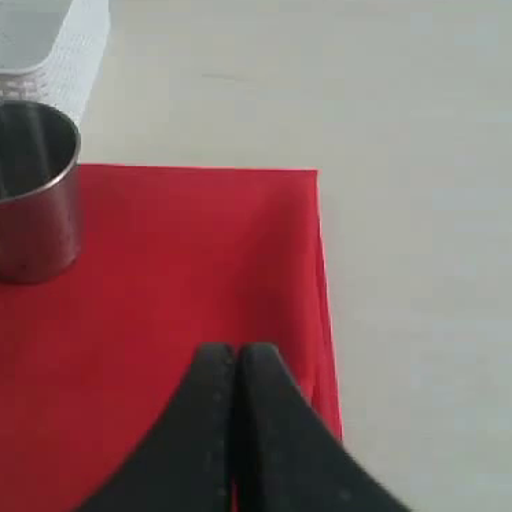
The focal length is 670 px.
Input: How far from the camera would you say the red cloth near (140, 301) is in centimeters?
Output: 37.4 centimeters
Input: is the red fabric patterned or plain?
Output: plain
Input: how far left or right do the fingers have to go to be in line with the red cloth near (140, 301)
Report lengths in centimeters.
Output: Left: 4.7 centimeters
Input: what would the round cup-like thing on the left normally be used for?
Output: holding drinks or other contents
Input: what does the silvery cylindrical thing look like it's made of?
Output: metal, probably stainless steel
